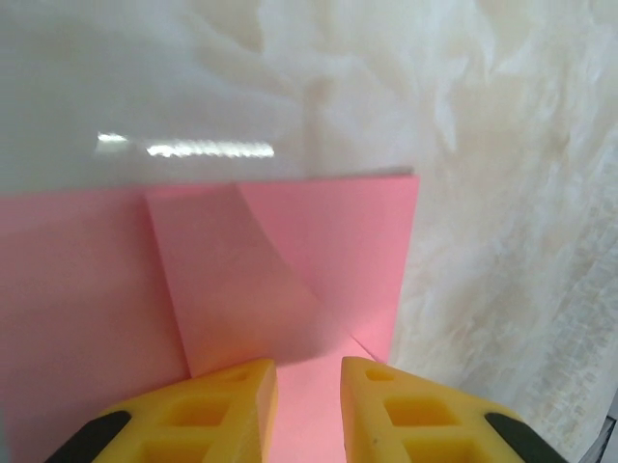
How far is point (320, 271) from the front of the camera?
0.094 meters

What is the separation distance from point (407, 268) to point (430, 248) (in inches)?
0.45

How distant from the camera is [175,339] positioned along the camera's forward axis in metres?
0.075

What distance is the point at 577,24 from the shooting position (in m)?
0.136

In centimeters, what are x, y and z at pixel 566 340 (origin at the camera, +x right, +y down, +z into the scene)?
(17.9, 7.2, 25.5)

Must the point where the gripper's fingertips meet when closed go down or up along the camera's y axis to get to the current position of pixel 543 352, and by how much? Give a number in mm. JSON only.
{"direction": "down", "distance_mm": 38}

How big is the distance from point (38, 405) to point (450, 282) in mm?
121

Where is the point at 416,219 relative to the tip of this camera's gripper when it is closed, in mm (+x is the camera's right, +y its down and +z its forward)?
(33, -39, 18)

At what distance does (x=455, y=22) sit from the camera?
96 millimetres

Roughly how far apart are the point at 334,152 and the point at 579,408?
0.415 meters

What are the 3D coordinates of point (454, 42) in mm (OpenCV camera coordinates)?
(40, -50, 98)

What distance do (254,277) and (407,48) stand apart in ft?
0.210

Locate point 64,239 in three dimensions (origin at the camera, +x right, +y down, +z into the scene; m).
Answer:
(-0.037, 0.001, 0.058)

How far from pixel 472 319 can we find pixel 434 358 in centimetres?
2.6

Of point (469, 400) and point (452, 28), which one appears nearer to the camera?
point (469, 400)

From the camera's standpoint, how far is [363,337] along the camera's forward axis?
0.372 ft

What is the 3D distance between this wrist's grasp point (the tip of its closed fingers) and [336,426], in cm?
3.7

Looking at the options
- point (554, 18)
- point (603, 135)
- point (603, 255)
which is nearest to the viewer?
point (554, 18)

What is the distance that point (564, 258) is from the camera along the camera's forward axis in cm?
20.2

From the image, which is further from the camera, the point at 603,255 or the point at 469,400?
the point at 603,255

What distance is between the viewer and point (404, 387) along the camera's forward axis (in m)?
0.073

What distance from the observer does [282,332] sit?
0.093 m

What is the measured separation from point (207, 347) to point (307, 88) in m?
0.058

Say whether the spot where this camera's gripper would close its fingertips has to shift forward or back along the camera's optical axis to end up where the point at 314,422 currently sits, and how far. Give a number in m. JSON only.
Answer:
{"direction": "forward", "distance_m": 0.018}

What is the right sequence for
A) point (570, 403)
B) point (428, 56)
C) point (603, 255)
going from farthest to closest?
point (570, 403), point (603, 255), point (428, 56)

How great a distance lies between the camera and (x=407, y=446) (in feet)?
0.185

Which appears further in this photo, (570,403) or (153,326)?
(570,403)
